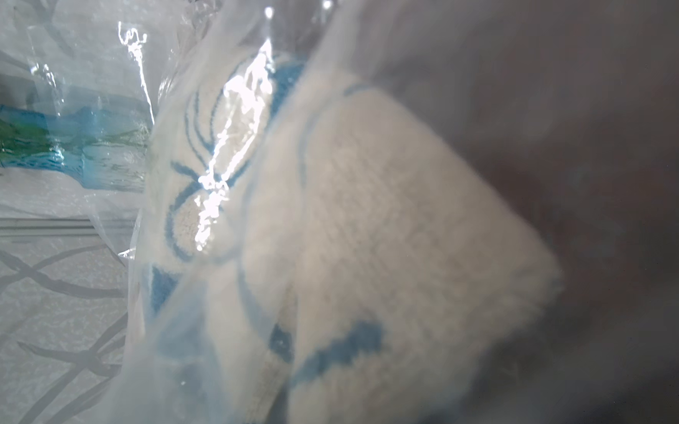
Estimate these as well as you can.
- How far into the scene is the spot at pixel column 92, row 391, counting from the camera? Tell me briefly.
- Roughly 529 mm from the viewpoint.
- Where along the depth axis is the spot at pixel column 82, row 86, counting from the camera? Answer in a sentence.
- The spot at pixel column 82, row 86 sits about 397 mm away.
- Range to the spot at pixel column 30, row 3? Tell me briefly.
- Estimated at 311 mm.
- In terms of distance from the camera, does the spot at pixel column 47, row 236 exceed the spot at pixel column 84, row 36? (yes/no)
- Yes.
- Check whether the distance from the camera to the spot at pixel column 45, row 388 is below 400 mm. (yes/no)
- No.
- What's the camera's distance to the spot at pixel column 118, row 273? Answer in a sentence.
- The spot at pixel column 118, row 273 sits about 646 mm away.
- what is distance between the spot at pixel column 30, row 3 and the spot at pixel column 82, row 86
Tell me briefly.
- ~104 mm
